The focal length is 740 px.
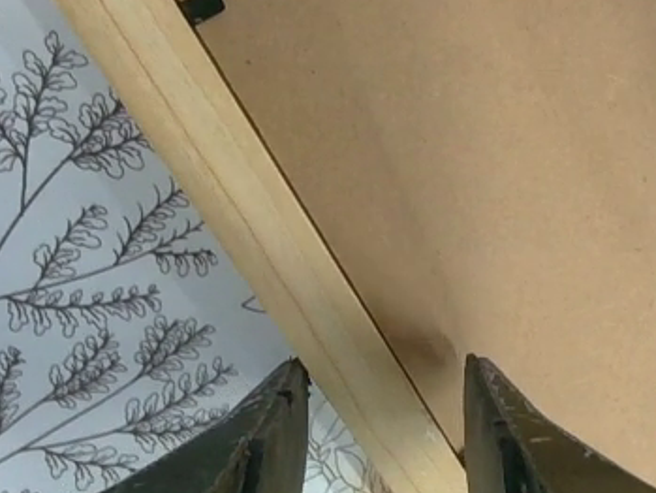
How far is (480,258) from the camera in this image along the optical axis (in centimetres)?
14.9

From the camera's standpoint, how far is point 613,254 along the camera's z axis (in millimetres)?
156

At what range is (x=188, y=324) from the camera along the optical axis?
14.6 centimetres

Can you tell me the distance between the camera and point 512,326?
15.5 centimetres

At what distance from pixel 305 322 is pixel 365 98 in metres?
0.04

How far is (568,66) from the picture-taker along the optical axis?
142 millimetres

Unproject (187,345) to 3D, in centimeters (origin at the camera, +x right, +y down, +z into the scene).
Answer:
(-2.7, 1.9, 14.7)

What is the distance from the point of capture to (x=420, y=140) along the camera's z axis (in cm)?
14.0

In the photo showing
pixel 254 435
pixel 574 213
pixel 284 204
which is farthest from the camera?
pixel 574 213

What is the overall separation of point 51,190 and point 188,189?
0.03 metres

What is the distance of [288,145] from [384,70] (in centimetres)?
2.2

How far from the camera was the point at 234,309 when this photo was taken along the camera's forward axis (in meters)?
0.15

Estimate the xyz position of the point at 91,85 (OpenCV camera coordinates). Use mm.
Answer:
(-40, -27, 130)

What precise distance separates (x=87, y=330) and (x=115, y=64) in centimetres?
5.0

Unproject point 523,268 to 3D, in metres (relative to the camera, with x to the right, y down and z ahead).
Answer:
(0.041, 0.005, 0.152)

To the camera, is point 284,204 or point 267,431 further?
point 284,204

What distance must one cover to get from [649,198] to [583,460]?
0.09 meters

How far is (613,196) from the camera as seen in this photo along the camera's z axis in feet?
0.50

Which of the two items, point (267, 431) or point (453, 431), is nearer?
point (267, 431)

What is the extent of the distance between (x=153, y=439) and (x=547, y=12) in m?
0.11

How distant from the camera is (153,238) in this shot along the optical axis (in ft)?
0.46

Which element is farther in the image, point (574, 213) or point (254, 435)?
point (574, 213)

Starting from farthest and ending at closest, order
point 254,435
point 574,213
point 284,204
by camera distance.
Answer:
point 574,213, point 284,204, point 254,435
